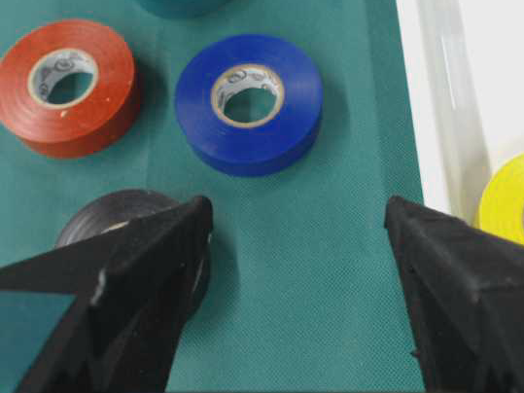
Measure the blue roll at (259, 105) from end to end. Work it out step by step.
Real span ≈ 7.3 cm
Endpoints: (176, 105), (322, 105)
Apparent span = 322 - 176 = 146 px
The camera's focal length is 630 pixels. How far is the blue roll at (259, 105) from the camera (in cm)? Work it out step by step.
Depth = focal length * real span / apparent span = 630 * 7.3 / 146 = 31.5 cm
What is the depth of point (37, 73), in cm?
33.1
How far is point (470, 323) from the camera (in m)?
0.10
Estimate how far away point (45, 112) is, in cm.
31.9
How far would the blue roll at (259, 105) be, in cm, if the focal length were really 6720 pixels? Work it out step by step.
Depth = focal length * real span / apparent span = 6720 * 7.3 / 146 = 336.0 cm
